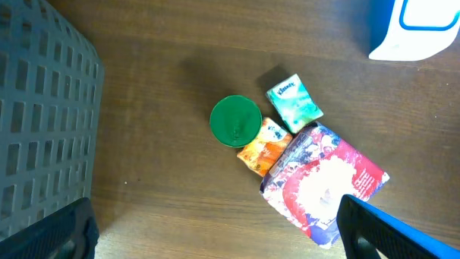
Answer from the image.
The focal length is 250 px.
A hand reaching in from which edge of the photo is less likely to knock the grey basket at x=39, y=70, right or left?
right
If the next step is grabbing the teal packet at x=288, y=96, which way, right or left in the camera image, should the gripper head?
right
